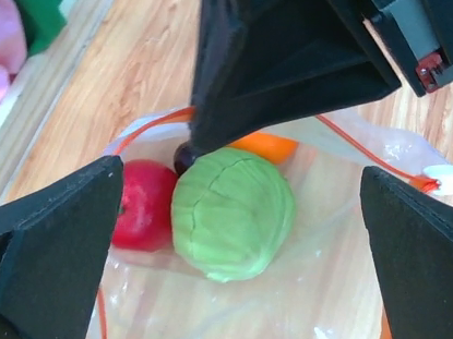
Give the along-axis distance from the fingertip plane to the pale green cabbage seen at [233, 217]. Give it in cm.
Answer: 5.4 cm
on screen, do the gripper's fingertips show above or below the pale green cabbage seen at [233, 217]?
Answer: Above
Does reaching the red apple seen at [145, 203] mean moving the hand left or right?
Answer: Left
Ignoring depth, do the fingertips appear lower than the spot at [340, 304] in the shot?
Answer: No
